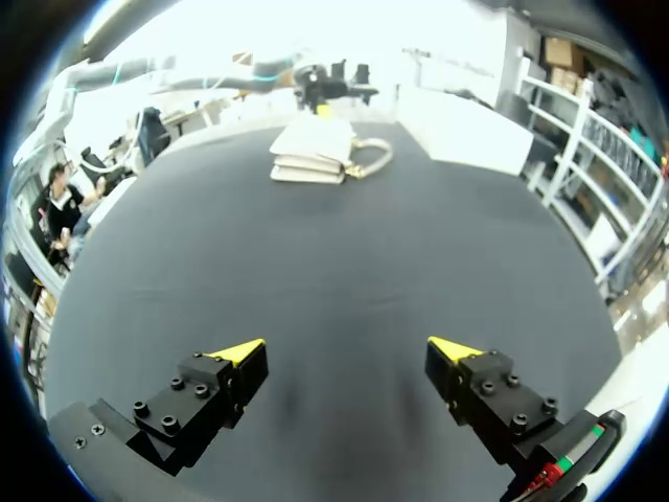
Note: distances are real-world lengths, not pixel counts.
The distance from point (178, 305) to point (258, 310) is 11.6 cm.
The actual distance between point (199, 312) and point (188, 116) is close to 276.4 cm.
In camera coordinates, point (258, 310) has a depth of 22.1 cm.
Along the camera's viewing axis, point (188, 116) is 165.5 cm out.
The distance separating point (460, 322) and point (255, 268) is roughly 24.8 cm.
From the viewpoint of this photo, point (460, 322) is 21.5 cm away.
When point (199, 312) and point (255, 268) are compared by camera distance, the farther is point (255, 268).
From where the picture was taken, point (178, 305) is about 21.5 cm away.
